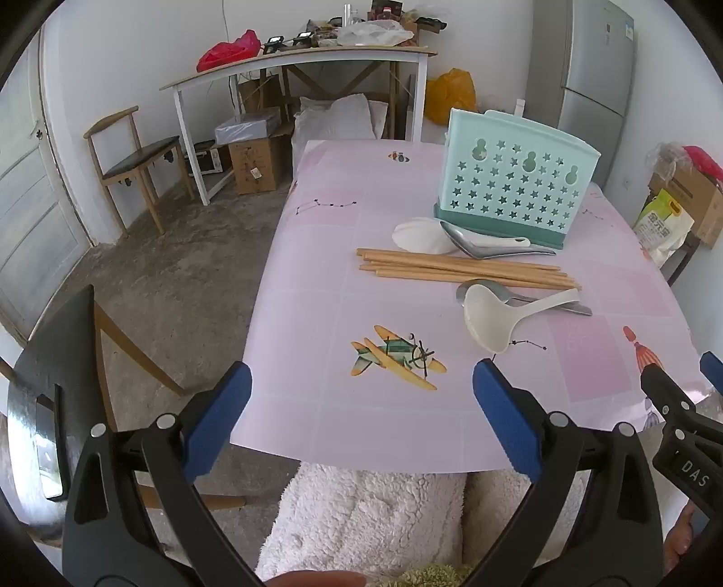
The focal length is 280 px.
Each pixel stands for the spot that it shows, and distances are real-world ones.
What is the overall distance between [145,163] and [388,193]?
1263 millimetres

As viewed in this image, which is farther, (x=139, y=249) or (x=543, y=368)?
(x=139, y=249)

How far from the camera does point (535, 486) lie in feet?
0.135

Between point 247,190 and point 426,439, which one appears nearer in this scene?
point 426,439

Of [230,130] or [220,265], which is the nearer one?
[220,265]

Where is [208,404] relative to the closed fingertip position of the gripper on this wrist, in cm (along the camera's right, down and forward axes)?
(-4.8, 0.2, -5.9)

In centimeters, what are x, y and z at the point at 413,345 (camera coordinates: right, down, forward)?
(3.9, 4.5, 21.0)

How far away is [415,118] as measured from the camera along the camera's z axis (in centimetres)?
88.4

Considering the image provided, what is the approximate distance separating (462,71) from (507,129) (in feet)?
6.068

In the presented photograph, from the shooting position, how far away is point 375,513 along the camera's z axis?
5.25 inches

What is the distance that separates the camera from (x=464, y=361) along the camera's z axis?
0.653ft

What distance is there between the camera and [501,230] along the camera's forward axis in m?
0.307

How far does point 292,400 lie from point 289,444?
1.27 inches

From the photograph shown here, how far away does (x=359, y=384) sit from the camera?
0.615 feet

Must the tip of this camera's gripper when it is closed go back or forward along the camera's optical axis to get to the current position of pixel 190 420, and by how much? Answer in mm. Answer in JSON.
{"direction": "back", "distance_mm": 67}

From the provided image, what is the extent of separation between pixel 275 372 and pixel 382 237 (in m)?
0.183

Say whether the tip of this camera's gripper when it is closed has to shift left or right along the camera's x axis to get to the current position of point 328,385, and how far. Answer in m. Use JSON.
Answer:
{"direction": "left", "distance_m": 0.025}

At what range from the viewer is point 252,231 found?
111.9 cm

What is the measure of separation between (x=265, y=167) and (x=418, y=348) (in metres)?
1.359

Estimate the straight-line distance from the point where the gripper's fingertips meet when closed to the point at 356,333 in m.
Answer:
0.087

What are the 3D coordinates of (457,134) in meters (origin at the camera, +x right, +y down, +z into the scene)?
(0.094, -0.153, 0.237)

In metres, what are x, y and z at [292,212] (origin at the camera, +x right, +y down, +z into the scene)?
(-0.094, -0.099, 0.350)

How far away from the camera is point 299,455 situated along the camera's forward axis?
15.1 centimetres

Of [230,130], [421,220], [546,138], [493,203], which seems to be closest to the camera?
[546,138]

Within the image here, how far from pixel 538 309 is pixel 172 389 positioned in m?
0.800

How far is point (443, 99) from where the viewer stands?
1.365m

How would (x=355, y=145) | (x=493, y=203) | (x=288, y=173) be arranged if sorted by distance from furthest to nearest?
(x=288, y=173) → (x=355, y=145) → (x=493, y=203)
